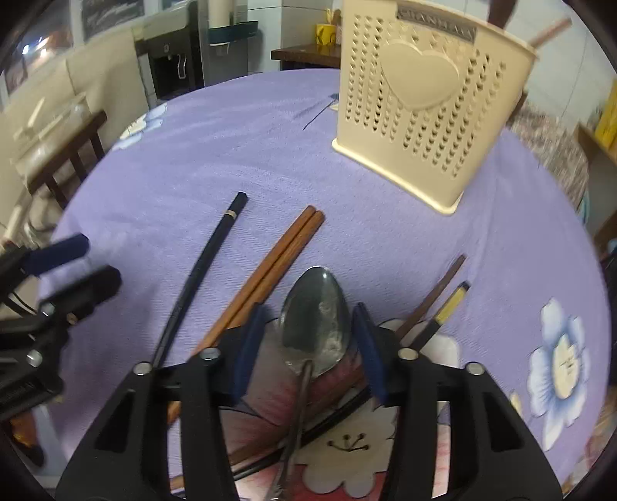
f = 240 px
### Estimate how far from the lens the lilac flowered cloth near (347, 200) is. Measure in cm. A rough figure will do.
Maybe 18 centimetres.

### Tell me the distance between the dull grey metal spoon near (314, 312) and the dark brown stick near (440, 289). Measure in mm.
Around 85 millimetres.

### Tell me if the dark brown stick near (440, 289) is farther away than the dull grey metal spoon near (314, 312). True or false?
true

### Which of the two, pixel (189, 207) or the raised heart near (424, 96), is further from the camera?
The more distant is pixel (189, 207).

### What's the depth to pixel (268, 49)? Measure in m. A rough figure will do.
0.65 metres or so.

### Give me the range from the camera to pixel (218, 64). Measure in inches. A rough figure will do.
Maybe 24 inches.

